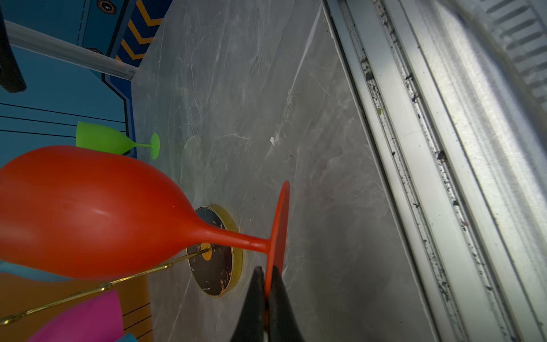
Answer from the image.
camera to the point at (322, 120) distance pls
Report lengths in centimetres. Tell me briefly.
In this image, the depth of the point at (322, 120) is roughly 24.2 cm.
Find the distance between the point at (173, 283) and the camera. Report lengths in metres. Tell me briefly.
The camera sees the point at (173, 283) at a depth of 0.492 m.
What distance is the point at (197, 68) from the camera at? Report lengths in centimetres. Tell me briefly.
The depth of the point at (197, 68) is 42.8 cm.
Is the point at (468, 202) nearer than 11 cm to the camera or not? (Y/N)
N
